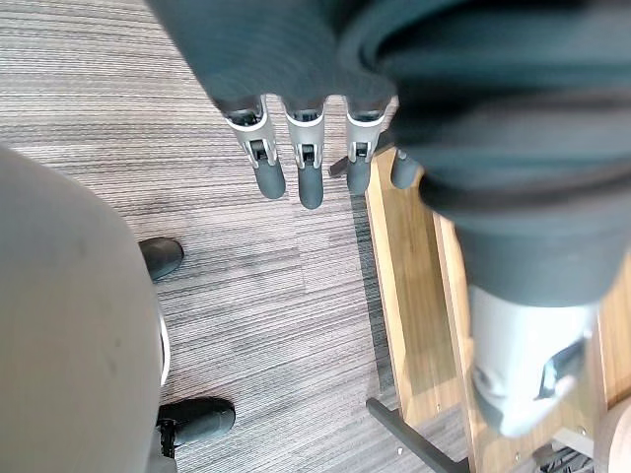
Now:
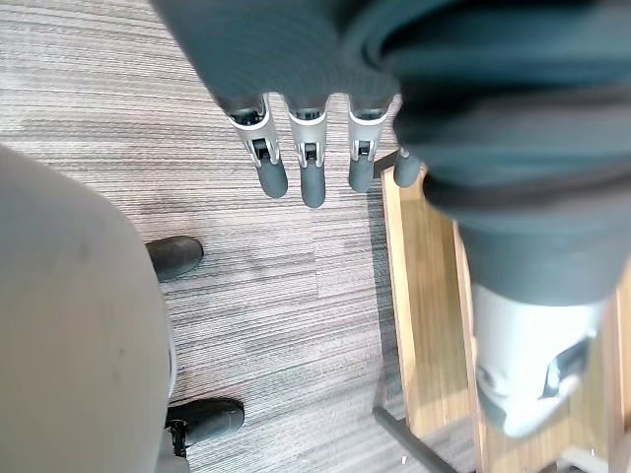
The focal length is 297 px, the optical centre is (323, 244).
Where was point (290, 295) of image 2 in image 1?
[276, 291]
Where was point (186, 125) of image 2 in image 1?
[157, 124]
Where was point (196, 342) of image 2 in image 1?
[182, 344]
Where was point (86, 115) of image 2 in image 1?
[50, 118]
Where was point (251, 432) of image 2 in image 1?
[244, 431]
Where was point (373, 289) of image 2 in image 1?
[360, 281]
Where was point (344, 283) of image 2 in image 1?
[331, 276]
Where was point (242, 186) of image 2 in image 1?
[219, 183]
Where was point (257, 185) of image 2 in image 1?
[235, 182]
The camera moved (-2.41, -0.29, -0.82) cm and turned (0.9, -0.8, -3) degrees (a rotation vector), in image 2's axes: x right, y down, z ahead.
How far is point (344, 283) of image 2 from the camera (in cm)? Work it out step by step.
In image 1: (331, 276)
Lens distortion: small
Without the rotation = (331, 276) rotated by (-0.9, 0.8, 3) degrees = (333, 281)
Shift in x = 333 − 344 = -11 px
Pixels from centre = 333 − 323 = 10 px
Depth = (focal length × move right − pixels from centre × move ahead) ÷ shift = (297 × (-2.41) − 10 × (-0.82)) ÷ (-11) = (-715.77 − (-8.2)) ÷ (-11) = -707.57 ÷ (-11) = 64.3 cm
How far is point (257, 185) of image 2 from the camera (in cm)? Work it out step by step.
In image 1: (235, 182)
Lens distortion: small
Without the rotation = (235, 182) rotated by (-0.9, 0.8, 3) degrees = (243, 183)
Shift in x = 243 − 257 = -14 px
Pixels from centre = 243 − 323 = -80 px
Depth = (focal length × move right − pixels from centre × move ahead) ÷ shift = (297 × (-2.41) − (-80) × (-0.82)) ÷ (-14) = (-715.77 − 65.6) ÷ (-14) = -781.37 ÷ (-14) = 55.8 cm
